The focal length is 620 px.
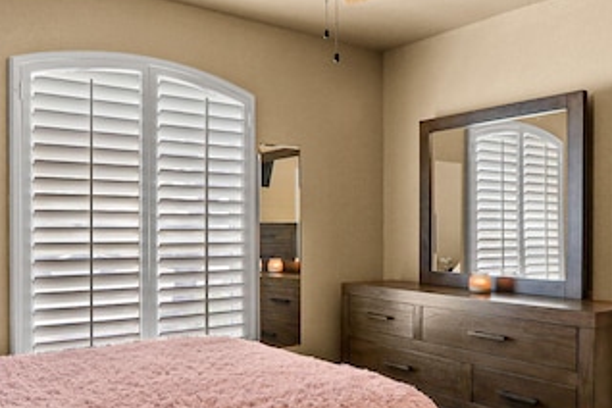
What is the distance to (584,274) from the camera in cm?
326

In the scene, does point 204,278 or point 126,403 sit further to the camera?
point 204,278

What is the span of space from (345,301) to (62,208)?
1905 millimetres

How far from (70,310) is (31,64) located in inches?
48.9

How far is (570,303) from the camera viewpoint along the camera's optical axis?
10.2 feet

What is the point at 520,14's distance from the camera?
12.2ft

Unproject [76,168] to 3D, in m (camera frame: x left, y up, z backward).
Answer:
(1.18, 0.18, -3.15)

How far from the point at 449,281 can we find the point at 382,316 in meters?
0.50

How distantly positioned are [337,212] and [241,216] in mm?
775

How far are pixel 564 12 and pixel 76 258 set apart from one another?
2932 millimetres

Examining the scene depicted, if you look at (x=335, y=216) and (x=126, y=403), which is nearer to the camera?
(x=126, y=403)

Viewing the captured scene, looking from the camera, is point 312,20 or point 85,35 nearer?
point 85,35

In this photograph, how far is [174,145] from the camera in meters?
3.49

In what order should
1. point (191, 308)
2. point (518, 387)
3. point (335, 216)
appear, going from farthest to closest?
point (335, 216), point (191, 308), point (518, 387)

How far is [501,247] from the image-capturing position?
12.0ft

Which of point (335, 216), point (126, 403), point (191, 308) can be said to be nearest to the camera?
point (126, 403)

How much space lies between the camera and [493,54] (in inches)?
152

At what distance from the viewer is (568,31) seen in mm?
3465

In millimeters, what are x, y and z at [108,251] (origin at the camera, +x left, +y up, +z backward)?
(1041, -253, -3227)

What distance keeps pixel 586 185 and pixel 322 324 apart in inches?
72.2

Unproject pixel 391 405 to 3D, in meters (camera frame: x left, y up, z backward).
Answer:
(-0.28, -0.65, -1.98)

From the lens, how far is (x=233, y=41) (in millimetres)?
3803

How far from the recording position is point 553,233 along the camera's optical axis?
342 centimetres
